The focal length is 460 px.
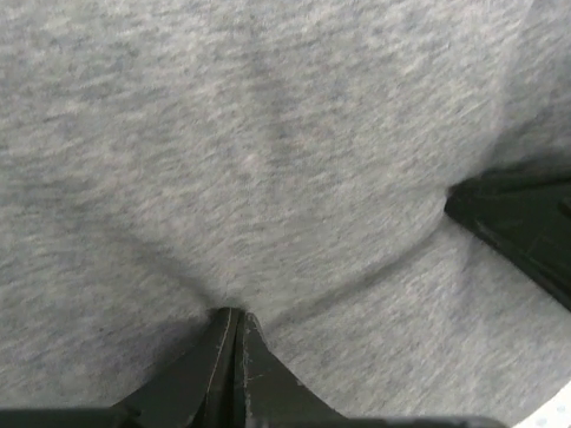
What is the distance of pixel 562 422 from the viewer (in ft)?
0.88

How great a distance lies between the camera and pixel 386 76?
137 millimetres

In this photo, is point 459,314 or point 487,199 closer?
point 487,199

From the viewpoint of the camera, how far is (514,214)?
15.4 cm

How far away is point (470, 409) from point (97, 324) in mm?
171

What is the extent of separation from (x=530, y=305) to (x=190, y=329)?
0.15m

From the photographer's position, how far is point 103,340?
0.376 ft

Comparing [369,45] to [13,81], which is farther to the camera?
[369,45]

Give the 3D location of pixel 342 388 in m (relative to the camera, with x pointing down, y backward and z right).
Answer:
(0.064, -0.165, 0.021)

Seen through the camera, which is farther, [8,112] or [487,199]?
[487,199]

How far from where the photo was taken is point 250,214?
125mm

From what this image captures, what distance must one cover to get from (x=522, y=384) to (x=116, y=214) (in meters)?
0.21

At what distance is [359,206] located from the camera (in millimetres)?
144

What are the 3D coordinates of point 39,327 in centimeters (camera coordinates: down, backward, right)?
(2.7, -10.5, -5.9)

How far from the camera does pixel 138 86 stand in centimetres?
10.4

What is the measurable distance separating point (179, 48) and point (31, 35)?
31 mm

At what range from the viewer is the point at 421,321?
176 millimetres

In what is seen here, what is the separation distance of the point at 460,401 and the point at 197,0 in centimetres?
18.7

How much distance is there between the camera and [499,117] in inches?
6.54

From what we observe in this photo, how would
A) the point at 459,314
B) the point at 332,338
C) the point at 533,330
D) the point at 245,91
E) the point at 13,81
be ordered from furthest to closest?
the point at 533,330 → the point at 459,314 → the point at 332,338 → the point at 245,91 → the point at 13,81

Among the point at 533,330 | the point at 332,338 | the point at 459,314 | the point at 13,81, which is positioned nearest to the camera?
the point at 13,81

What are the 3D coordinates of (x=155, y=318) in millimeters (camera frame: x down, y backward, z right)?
(28, -121, -35)

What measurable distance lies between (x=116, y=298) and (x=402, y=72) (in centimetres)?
10.3
